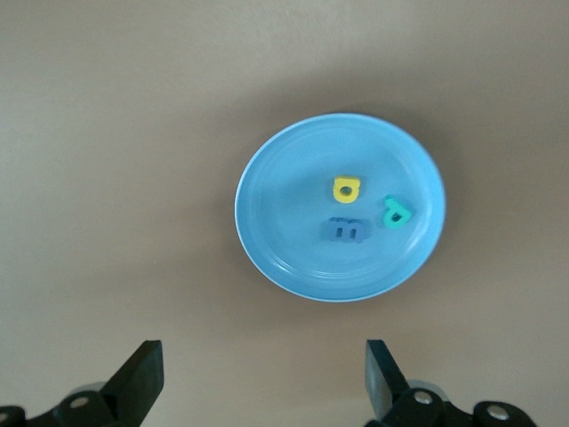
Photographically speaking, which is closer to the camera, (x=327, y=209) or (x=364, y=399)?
(x=327, y=209)

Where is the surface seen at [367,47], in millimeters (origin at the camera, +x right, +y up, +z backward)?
(66, 140, -283)

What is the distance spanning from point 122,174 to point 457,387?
1.580 feet

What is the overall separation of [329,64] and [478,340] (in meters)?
0.358

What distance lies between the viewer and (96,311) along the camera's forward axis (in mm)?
433

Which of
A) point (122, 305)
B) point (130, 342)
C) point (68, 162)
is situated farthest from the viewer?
point (130, 342)

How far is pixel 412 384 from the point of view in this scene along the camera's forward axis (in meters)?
0.450

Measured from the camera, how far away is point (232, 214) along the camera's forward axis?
359 mm

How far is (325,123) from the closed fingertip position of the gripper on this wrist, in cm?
19.8

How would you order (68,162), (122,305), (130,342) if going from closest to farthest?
(68,162)
(122,305)
(130,342)

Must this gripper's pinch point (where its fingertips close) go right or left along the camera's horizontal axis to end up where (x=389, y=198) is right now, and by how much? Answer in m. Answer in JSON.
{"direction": "right", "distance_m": 0.108}

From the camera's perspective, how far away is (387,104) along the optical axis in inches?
11.87

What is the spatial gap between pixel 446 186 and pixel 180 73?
268 mm

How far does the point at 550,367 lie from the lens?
42.0cm

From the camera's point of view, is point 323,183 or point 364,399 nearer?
point 323,183

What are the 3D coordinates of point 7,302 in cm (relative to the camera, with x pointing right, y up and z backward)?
(-35.6, -10.8, -43.5)

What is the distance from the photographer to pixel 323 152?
31.9 cm

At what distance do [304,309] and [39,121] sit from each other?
0.337 metres

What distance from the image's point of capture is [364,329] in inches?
16.31

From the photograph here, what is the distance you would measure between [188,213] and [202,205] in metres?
0.018

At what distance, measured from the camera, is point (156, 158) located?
0.338m

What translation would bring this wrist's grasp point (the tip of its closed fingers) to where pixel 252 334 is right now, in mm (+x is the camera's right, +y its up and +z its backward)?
(-34, -84, -266)

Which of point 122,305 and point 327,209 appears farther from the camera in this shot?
point 122,305

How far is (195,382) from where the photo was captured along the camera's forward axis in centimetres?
47.7

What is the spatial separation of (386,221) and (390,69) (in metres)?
0.138

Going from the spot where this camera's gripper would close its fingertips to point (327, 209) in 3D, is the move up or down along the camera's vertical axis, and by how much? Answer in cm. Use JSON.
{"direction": "up", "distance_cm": 7.0}

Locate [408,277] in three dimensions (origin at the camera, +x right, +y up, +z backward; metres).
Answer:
(0.122, -0.060, -0.345)
